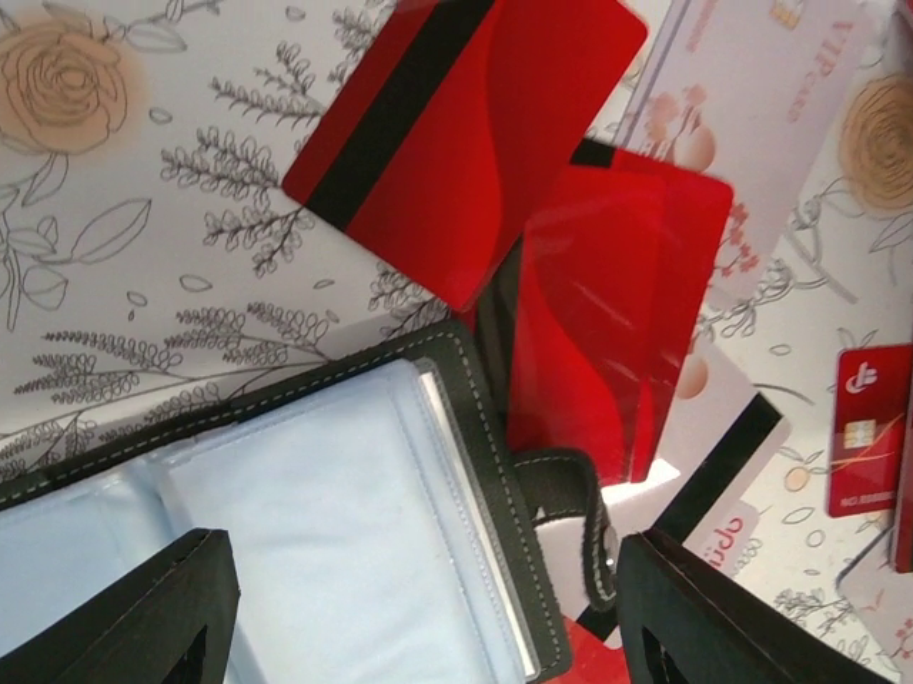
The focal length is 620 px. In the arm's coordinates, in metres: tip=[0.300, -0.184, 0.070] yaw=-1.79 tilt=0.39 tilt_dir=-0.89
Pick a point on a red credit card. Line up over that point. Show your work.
Red credit card: pixel (875, 369)
Where the gripper would land: (376, 462)
Gap right in the image ≈ 0.157 m
Gap up in the image ≈ 0.010 m
Image right, in the arm's axes = (cos(yaw), sin(yaw)) = (cos(-1.79), sin(-1.79)) = (-0.217, -0.976)
Image up, in the arm's axes = (-sin(yaw), cos(yaw)) = (0.976, -0.217)
Move = gap right × image right + gap up × image up = 0.157 × (-0.217, -0.976) + 0.010 × (0.976, -0.217) = (-0.024, -0.155) m
Target = tip + move = (0.300, -0.184) + (-0.024, -0.155) = (0.276, -0.339) m
Distance to move = √((-0.024)² + (-0.155)²) = 0.157 m
Lined up before the move (within 0.02 m)? 0.157 ≥ 0.02, so no
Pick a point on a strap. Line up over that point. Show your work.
Strap: pixel (555, 470)
Where the gripper would land: (376, 462)
Gap right in the image ≈ 0.048 m
Gap up in the image ≈ -0.009 m
Image right, in the arm's axes = (cos(yaw), sin(yaw)) = (cos(-1.79), sin(-1.79)) = (-0.217, -0.976)
Image up, in the arm's axes = (-sin(yaw), cos(yaw)) = (0.976, -0.217)
Move = gap right × image right + gap up × image up = 0.048 × (-0.217, -0.976) + (-0.009) × (0.976, -0.217) = (-0.019, -0.045) m
Target = tip + move = (0.300, -0.184) + (-0.019, -0.045) = (0.281, -0.229) m
Distance to move = √((-0.019)² + (-0.045)²) = 0.049 m
Lined up before the move (within 0.02 m)? 0.049 ≥ 0.02, so no
